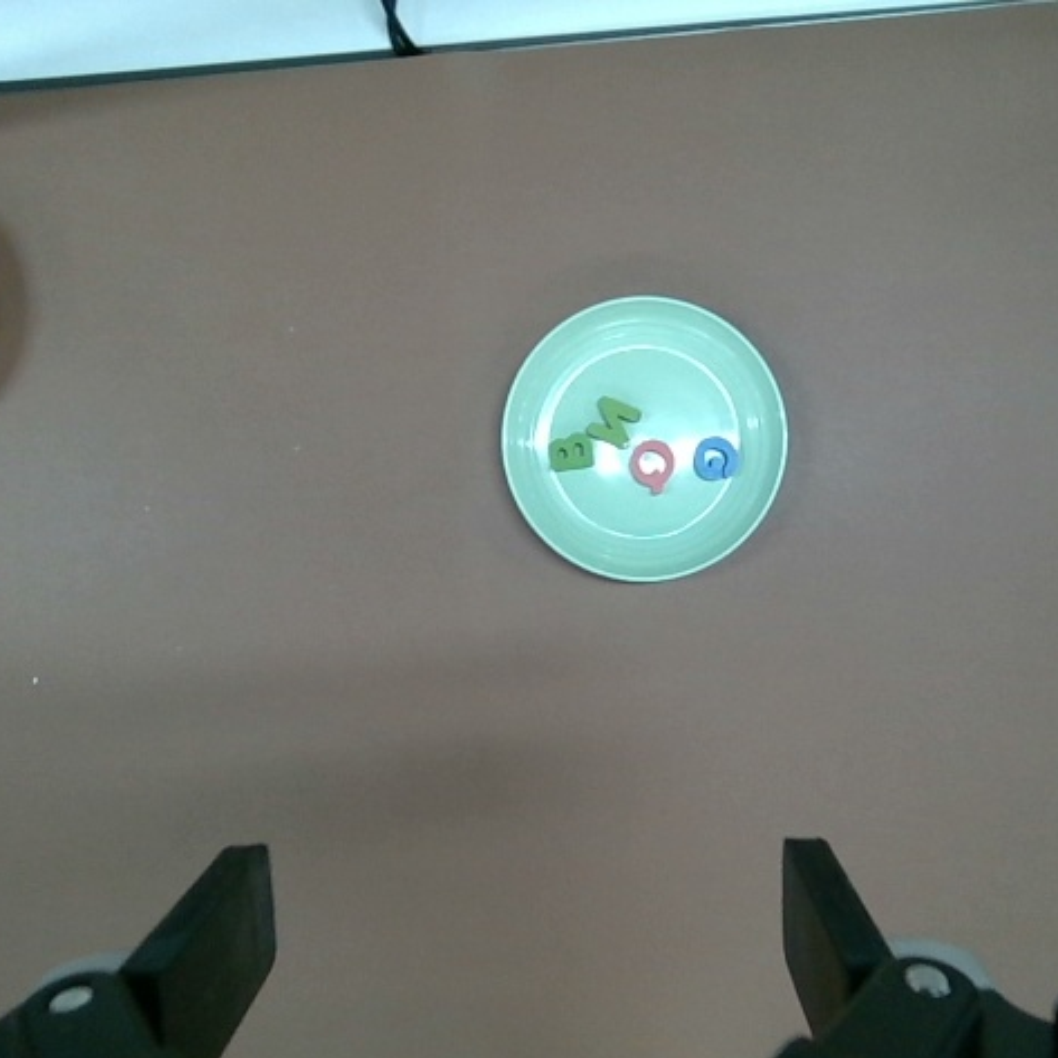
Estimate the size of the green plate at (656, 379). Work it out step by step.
True span ≈ 19.8 cm
Edge pixels: (502, 439), (786, 439)
Span in the image = 786 - 502 = 284 px
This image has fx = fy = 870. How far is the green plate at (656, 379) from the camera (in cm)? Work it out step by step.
Distance from the camera = focal length * true span / span in the image = 870 * 19.8 / 284 = 60.7 cm
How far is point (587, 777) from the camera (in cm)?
62.7
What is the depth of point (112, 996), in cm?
10.4
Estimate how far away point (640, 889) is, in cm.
62.6
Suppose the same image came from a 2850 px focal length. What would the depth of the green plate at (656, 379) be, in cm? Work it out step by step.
Distance from the camera = focal length * true span / span in the image = 2850 * 19.8 / 284 = 198.7 cm
